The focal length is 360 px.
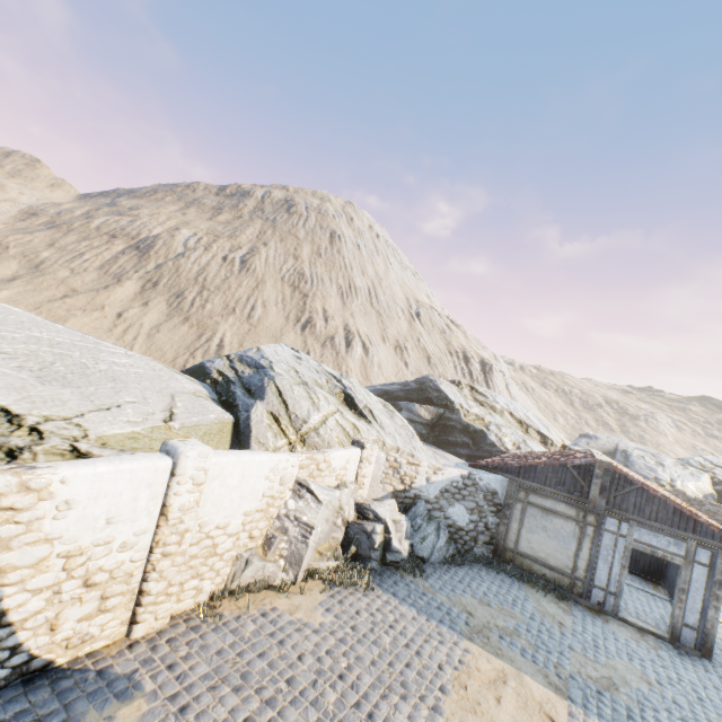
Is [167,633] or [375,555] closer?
[167,633]

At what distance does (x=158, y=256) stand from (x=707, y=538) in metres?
57.4

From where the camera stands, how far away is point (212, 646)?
20.7 ft

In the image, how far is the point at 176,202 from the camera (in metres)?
71.1

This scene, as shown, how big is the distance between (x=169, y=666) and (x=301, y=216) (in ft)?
241

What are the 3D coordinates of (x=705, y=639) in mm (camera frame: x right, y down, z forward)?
(9502, 7667, 9953)

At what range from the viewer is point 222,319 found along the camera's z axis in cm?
4253

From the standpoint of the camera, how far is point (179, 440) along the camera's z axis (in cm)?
668

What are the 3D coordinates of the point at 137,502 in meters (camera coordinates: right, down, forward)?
(-3.64, 2.30, 5.86)

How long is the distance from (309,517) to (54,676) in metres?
5.04

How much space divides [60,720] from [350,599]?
217 inches

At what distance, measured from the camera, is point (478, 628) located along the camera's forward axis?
875 centimetres

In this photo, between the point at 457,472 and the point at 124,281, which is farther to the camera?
the point at 124,281

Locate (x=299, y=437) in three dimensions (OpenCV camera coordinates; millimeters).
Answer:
(-2014, 2495, 11828)

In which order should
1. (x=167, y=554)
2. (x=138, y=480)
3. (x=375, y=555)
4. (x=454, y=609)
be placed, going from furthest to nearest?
(x=375, y=555), (x=454, y=609), (x=167, y=554), (x=138, y=480)

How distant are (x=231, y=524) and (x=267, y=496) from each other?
1.01 meters

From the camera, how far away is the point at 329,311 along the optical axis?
51219mm

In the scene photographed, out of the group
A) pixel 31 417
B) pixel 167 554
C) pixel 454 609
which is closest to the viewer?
pixel 167 554

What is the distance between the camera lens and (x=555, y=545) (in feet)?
39.7

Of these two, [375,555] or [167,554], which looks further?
[375,555]

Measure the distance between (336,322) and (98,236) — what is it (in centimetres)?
3627

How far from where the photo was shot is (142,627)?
6.17 metres

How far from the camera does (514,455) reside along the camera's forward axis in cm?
1872
